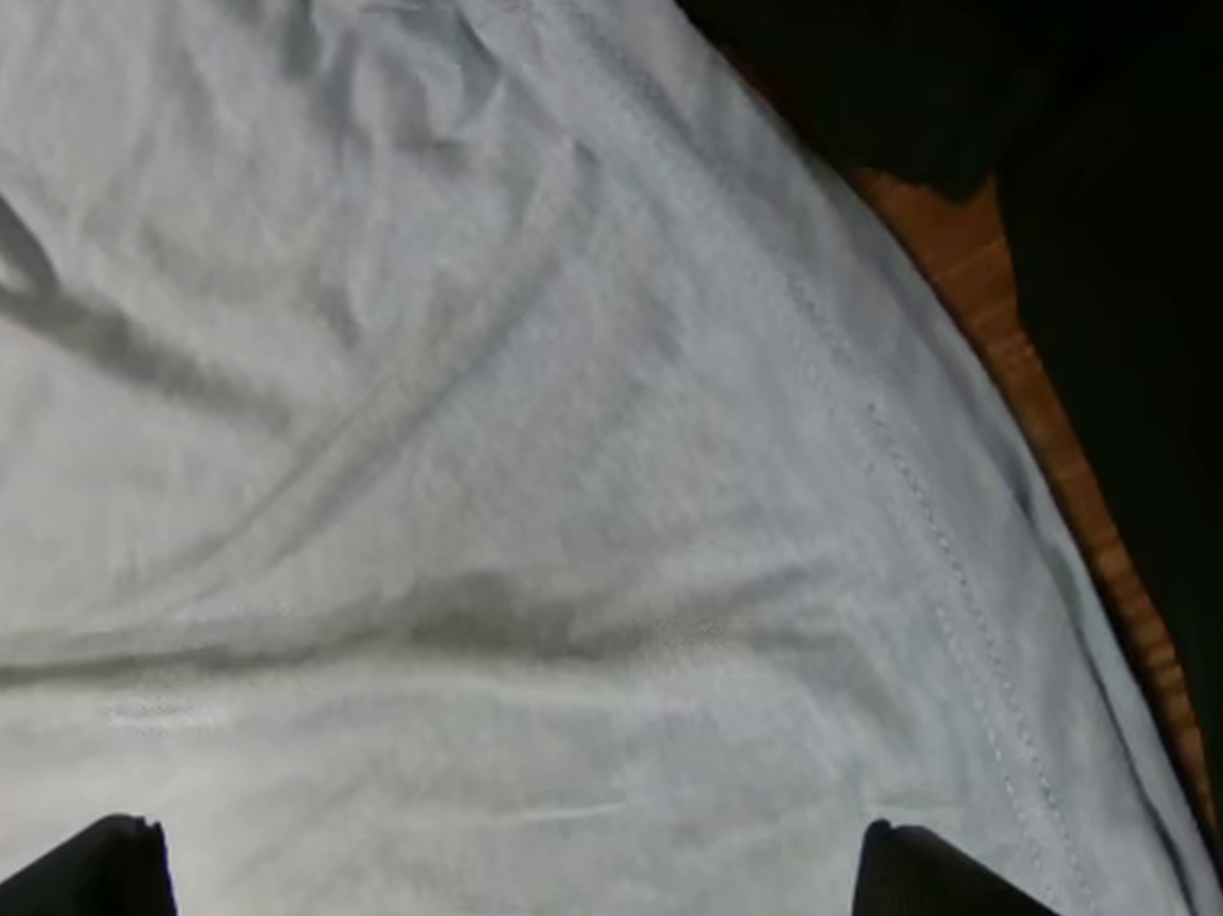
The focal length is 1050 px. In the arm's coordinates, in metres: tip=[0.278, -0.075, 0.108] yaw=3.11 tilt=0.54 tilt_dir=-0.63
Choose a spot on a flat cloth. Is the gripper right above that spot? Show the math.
Flat cloth: pixel (298, 395)
Going straight down, the gripper lands at: (789, 595)
Gap right in the picture ≈ -0.117 m
Gap up in the picture ≈ 0.035 m
Picture right, in the arm's axes = (cos(yaw), sin(yaw)) = (cos(3.11), sin(3.11)) = (-1.000, 0.032)
Picture up, in the arm's axes = (-sin(yaw), cos(yaw)) = (-0.032, -1.000)
Move = gap right × picture right + gap up × picture up = -0.117 × (-1.000, 0.032) + 0.035 × (-0.032, -1.000) = (0.116, -0.039) m
Target = tip + move = (0.278, -0.075) + (0.116, -0.039) = (0.394, -0.114) m
Length of the move = √(0.116² + (-0.039)²) = 0.122 m
Lined up (within 0.02 m)? 0.122 ≥ 0.02, so no
